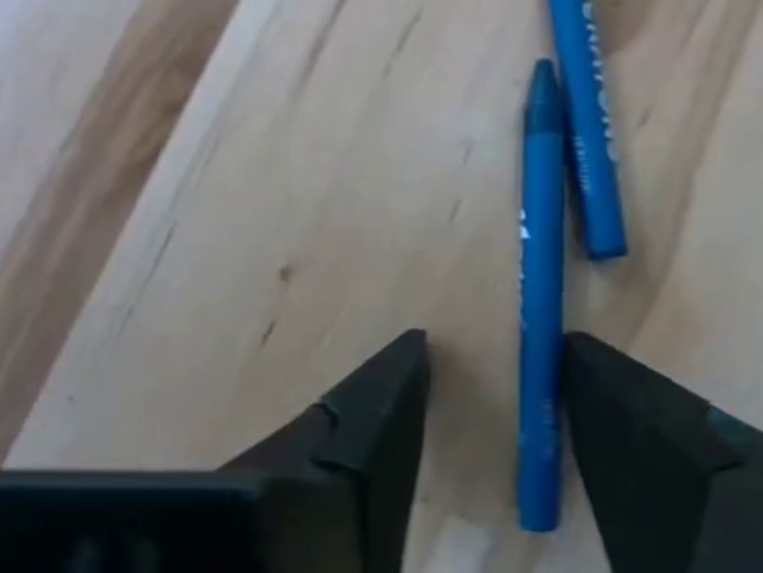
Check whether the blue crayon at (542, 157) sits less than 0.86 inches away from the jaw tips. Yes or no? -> No
